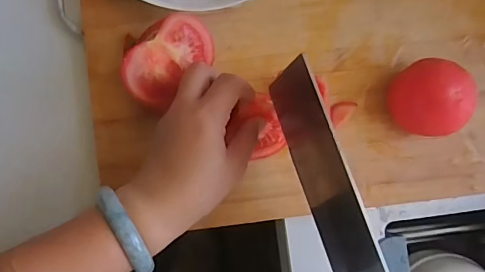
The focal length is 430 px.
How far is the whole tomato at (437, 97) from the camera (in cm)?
37.8
